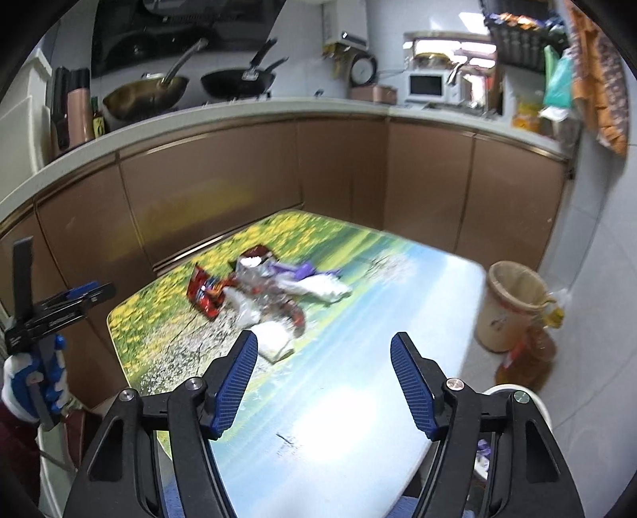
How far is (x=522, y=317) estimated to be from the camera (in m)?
0.610

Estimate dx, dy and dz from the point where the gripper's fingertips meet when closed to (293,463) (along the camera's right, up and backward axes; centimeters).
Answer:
(-3.3, -16.1, -6.6)

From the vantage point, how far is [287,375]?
0.289 m

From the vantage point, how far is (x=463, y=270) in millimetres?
447

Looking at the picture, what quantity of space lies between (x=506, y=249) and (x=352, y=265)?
0.916 m

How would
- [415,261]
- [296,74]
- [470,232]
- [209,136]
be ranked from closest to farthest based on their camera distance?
[415,261] → [209,136] → [470,232] → [296,74]

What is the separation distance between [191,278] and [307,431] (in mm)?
312

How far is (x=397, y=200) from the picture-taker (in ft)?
4.121

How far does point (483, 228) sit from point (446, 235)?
8.26 inches

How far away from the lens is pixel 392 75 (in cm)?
131.2

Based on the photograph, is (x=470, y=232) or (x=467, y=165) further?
(x=470, y=232)

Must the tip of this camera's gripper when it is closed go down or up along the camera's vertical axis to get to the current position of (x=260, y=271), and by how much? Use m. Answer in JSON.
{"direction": "up", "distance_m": 0.036}

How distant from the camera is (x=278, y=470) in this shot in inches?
7.41

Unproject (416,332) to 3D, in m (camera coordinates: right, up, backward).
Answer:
(0.134, -0.089, -0.334)

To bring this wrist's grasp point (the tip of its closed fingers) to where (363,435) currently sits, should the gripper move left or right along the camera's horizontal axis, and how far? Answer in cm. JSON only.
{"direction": "right", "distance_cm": 4.1}

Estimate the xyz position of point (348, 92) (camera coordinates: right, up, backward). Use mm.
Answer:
(173, 1261, -1394)

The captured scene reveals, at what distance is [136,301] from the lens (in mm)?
412

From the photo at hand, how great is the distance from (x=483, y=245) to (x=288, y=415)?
1.150m

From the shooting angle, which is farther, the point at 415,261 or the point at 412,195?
the point at 412,195

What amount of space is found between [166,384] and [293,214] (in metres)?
0.565

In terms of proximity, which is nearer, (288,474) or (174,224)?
(288,474)

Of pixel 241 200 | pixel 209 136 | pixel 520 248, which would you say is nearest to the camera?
pixel 209 136

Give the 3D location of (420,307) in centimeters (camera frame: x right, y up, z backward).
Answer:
(15.7, -5.8, -37.7)

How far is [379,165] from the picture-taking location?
1.150 meters

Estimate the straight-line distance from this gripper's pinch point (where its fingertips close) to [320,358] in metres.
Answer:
0.197

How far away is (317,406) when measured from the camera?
0.254m

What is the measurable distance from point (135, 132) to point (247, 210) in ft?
1.408
